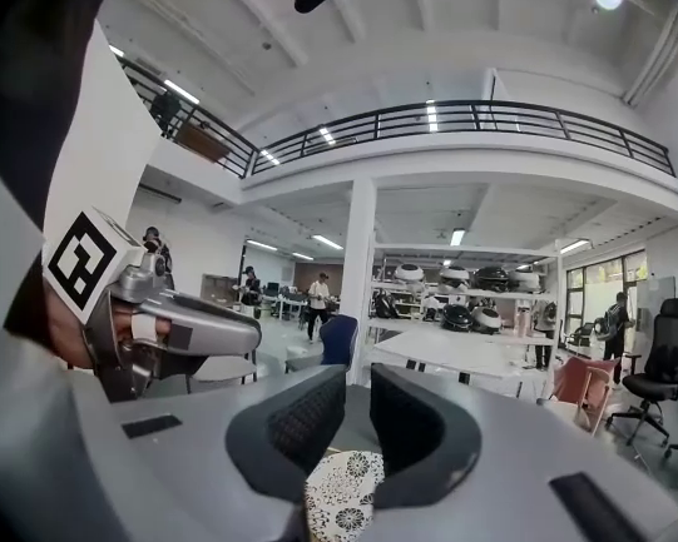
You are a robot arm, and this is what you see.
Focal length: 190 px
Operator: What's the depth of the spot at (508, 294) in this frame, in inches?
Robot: 49.4 in
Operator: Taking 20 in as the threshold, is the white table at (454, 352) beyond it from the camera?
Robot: Yep
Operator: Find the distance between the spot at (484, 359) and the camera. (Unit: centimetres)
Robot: 77.2 cm
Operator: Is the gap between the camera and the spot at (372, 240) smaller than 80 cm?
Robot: Nope
